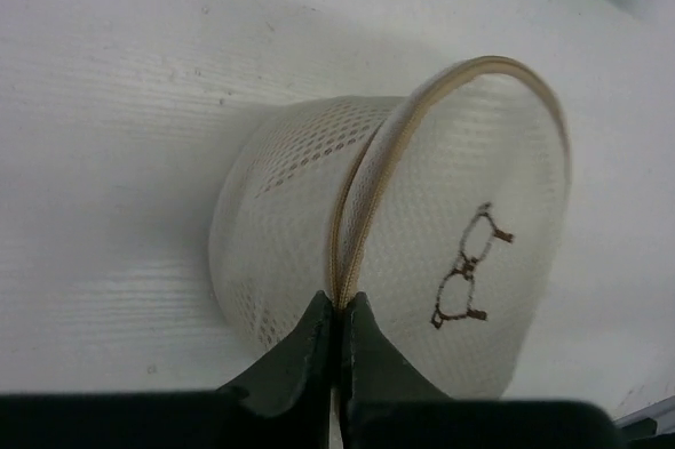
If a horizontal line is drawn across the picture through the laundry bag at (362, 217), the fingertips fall below it.
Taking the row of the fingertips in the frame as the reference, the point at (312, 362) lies below it.
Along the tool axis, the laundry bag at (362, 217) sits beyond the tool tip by 0.009 m.
